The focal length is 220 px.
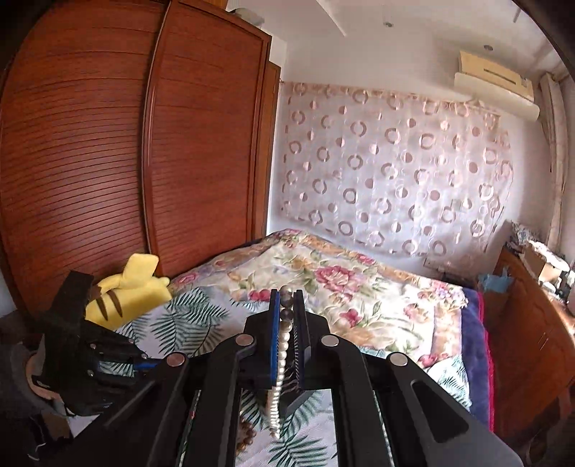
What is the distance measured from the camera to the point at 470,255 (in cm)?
147.5

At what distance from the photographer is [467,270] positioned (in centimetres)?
151.5

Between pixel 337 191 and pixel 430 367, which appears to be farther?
pixel 337 191

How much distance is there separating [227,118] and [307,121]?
47.66 inches

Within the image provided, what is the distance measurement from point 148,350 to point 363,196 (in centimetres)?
197.5

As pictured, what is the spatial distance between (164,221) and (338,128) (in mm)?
1706

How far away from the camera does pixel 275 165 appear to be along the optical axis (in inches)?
90.64

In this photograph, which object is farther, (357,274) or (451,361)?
(357,274)

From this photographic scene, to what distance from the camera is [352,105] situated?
1.69 metres

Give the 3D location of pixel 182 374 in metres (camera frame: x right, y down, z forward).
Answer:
(-0.035, 0.044, 0.059)

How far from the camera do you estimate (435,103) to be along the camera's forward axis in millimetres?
1288

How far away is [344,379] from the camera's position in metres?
0.06

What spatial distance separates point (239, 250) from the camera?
4.167 ft

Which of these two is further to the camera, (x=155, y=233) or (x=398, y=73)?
(x=398, y=73)

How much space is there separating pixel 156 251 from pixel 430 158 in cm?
205.8

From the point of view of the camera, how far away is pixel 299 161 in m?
2.15

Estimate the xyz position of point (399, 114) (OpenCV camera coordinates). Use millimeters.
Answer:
(985, -1106, 1503)
